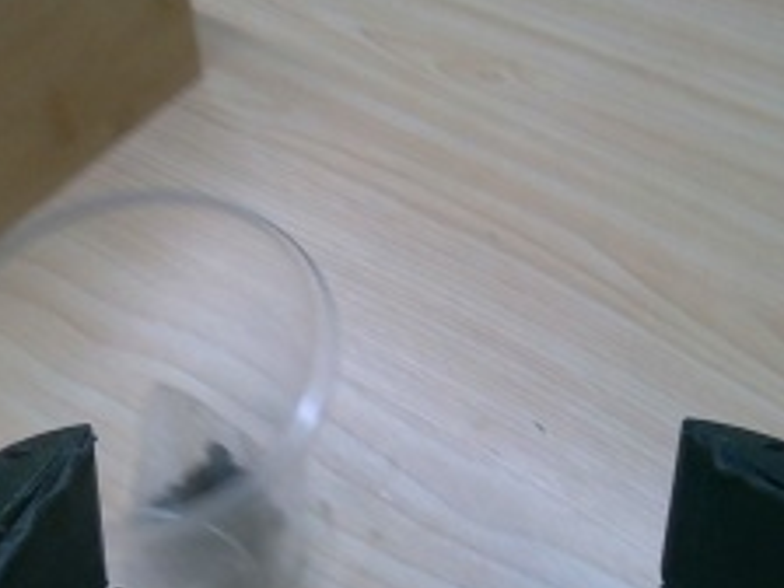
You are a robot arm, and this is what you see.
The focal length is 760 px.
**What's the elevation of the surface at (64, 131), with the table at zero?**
0.7 in

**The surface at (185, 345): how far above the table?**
0.0 in

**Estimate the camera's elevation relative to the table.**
7.7 in

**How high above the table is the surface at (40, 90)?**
1.5 in

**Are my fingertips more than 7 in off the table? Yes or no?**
no

